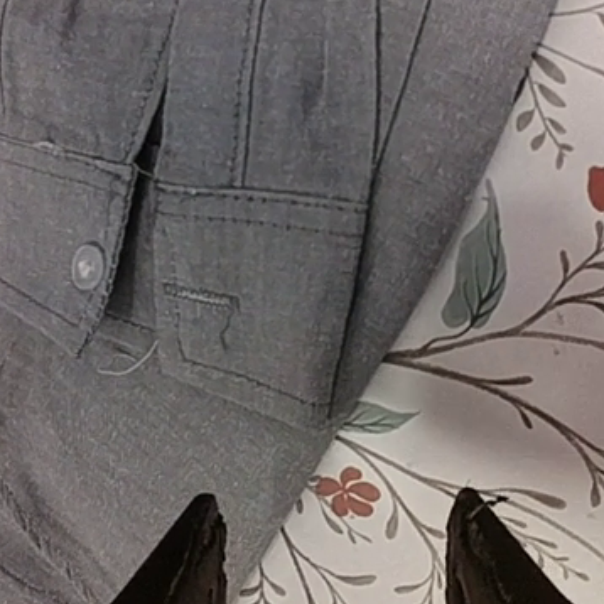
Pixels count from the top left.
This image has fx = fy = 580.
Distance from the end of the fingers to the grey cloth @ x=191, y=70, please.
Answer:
10.1 centimeters
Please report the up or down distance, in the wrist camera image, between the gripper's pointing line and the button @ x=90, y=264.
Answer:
Up: 1.9 centimeters
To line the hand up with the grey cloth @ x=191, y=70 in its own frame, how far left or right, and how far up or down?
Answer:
Left: 3.3 centimeters / up: 6.4 centimeters
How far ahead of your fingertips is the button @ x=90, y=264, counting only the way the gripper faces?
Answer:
5.9 centimeters
